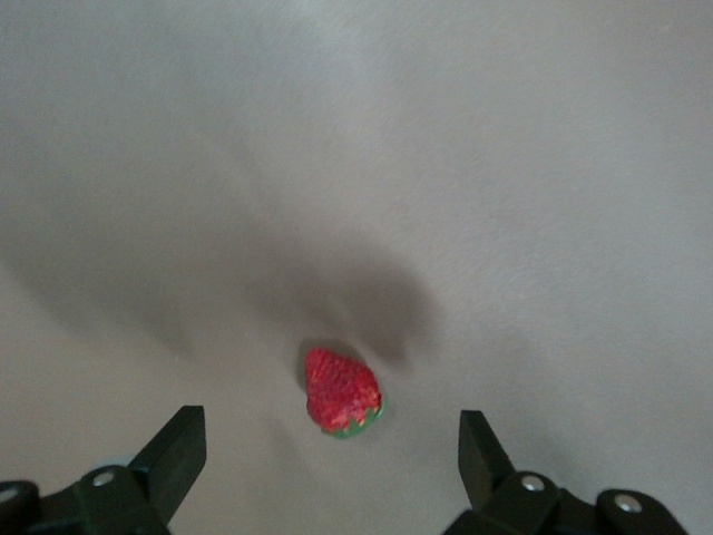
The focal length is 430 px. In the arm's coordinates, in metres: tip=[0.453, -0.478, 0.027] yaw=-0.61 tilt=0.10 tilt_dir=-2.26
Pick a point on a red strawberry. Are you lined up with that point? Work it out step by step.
Red strawberry: pixel (342, 389)
Where the gripper would land: (334, 425)
Error right in the image ≈ 0.004 m
Error up in the image ≈ 0.012 m
Image right, in the arm's axes = (cos(yaw), sin(yaw)) = (cos(-0.61), sin(-0.61)) = (0.820, -0.573)
Image up, in the arm's axes = (-sin(yaw), cos(yaw)) = (0.573, 0.820)
Move = error right * image right + error up * image up = 0.004 * (0.820, -0.573) + 0.012 * (0.573, 0.820) = (0.010, 0.008) m
Goal = tip + move = (0.453, -0.478) + (0.010, 0.008) = (0.463, -0.470) m
Distance to move = sqrt(0.010^2 + 0.008^2) = 0.013 m
Lined up (within 0.02 m)? 0.013 < 0.02, so yes
